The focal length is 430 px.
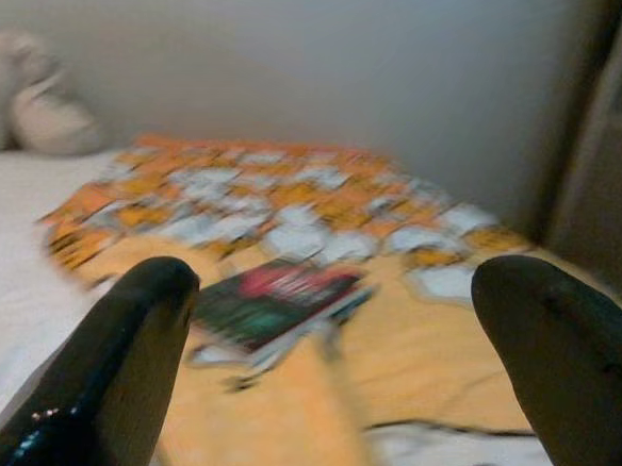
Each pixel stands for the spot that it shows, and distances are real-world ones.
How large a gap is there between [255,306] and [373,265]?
0.216 metres

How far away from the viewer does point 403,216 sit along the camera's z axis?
2.654ft

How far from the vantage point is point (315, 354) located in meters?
0.358

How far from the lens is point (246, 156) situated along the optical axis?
1.209m

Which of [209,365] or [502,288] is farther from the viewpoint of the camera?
[209,365]

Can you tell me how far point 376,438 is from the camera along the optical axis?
1.044ft

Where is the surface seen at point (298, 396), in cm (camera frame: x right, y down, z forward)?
(-0.9, 11.9, 31.1)

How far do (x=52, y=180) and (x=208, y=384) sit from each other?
30.67 inches

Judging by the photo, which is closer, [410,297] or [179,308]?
[179,308]

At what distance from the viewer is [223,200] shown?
83.8 centimetres

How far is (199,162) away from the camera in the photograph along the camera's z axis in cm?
111.6

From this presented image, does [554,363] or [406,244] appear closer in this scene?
[554,363]

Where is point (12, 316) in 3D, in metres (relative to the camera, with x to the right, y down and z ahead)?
(-0.313, 0.088, 0.443)

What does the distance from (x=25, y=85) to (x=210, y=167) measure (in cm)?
51.8

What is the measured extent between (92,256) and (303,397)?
0.365 metres

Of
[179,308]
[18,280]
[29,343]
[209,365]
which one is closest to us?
[179,308]

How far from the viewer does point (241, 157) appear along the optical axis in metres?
1.204

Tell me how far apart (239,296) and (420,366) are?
0.198 meters

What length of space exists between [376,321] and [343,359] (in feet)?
0.253

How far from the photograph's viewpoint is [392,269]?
0.589 meters

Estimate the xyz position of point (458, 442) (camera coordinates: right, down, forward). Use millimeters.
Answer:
(112, 159, 326)

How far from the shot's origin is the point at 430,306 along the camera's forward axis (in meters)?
0.499

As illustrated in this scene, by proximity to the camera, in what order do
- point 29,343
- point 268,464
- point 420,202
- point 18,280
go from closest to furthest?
1. point 268,464
2. point 29,343
3. point 18,280
4. point 420,202
